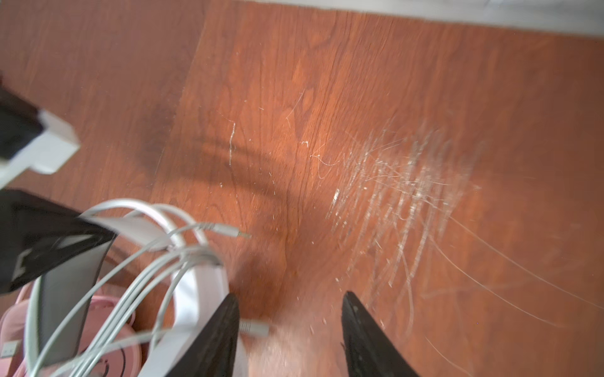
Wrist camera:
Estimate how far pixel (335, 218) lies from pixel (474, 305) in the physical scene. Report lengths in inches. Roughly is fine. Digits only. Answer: 6
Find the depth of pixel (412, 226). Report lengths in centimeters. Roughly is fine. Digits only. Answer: 21
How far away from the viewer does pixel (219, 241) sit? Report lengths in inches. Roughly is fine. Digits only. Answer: 10
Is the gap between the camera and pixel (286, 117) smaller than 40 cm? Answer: Yes
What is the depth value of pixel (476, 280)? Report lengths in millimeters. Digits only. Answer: 195
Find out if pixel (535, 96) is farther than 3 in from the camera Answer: Yes
